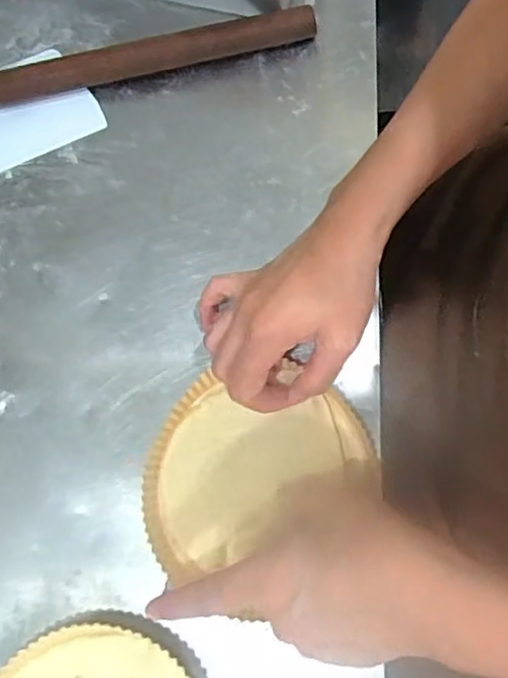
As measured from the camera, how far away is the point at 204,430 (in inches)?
17.01

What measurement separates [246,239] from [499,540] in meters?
0.282

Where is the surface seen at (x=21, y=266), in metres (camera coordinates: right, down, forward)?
(-0.174, -0.058, 0.471)

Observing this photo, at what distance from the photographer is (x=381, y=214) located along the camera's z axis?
0.342 meters

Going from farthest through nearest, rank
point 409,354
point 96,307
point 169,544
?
1. point 409,354
2. point 96,307
3. point 169,544

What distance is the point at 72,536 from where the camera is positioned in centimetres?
43.3

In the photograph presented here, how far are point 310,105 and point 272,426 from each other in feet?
0.839

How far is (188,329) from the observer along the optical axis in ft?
1.480

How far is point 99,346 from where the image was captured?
0.459 m

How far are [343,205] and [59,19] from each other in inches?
13.55

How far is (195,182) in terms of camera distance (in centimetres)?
47.0

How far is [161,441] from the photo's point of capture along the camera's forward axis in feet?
1.417

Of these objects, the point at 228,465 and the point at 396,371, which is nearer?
the point at 228,465

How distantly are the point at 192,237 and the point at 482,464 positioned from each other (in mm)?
272

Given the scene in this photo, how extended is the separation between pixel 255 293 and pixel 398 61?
981 mm

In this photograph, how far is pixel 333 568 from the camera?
0.997 feet

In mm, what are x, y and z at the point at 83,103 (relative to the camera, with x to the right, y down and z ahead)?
(-143, -197, 495)

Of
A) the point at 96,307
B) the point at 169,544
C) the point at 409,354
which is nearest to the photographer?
the point at 169,544

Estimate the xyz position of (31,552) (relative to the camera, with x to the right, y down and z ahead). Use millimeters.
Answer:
(-140, 132, 436)

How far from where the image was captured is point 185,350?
17.66 inches

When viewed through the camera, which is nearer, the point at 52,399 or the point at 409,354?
the point at 52,399

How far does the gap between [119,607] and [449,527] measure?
273 millimetres

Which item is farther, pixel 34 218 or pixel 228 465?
pixel 34 218
